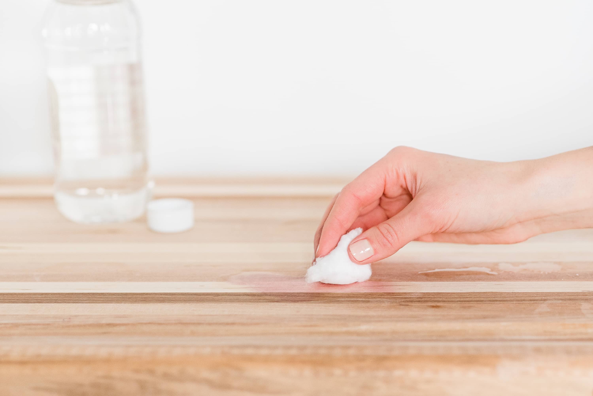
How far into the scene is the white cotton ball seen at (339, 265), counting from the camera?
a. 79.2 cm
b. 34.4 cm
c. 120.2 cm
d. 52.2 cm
d

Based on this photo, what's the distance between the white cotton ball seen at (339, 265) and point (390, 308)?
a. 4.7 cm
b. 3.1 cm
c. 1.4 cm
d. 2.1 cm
a

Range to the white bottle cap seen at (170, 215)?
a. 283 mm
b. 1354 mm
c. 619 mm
c

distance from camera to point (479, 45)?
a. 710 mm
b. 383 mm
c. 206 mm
a

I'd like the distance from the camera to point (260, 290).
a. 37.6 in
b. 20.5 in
b

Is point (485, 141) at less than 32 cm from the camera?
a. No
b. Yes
a

